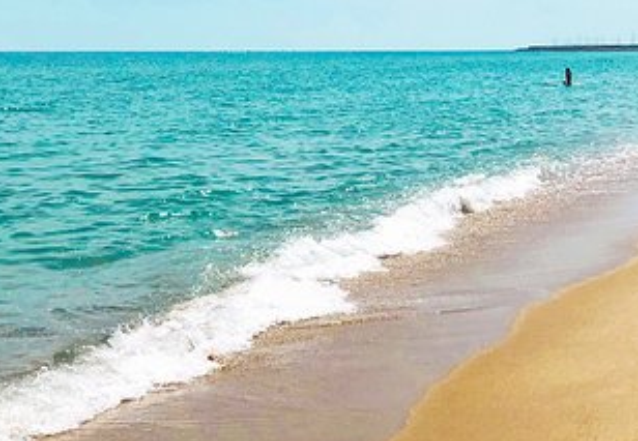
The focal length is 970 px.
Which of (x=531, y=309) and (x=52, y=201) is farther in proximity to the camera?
(x=52, y=201)

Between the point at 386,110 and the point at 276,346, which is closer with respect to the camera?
the point at 276,346

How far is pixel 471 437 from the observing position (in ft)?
22.1

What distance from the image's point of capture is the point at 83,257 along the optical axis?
12.8 metres

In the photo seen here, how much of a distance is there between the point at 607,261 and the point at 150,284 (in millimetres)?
5746

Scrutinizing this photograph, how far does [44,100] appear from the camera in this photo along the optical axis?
2238 inches

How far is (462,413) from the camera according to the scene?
7242mm

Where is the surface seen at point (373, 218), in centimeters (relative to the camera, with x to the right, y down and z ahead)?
(89, -4, 1565)

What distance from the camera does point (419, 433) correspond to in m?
6.91

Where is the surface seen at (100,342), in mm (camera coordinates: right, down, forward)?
(-2027, 1125, 9151)

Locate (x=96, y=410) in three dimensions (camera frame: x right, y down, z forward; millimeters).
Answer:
(-1693, 1442, 7539)

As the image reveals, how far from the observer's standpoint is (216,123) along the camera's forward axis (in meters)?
38.3

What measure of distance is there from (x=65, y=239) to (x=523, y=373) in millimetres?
8073

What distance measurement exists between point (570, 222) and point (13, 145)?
61.4 ft

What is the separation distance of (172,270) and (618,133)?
23.5 meters

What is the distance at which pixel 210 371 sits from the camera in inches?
333

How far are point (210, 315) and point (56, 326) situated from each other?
4.93ft

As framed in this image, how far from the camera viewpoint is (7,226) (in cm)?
1499

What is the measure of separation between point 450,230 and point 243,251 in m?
3.44

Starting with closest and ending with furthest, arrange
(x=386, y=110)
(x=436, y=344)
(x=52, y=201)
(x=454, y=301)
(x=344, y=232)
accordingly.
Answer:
1. (x=436, y=344)
2. (x=454, y=301)
3. (x=344, y=232)
4. (x=52, y=201)
5. (x=386, y=110)

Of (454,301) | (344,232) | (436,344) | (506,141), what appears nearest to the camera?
(436,344)

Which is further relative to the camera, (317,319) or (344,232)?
(344,232)

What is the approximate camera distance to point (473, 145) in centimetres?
2814
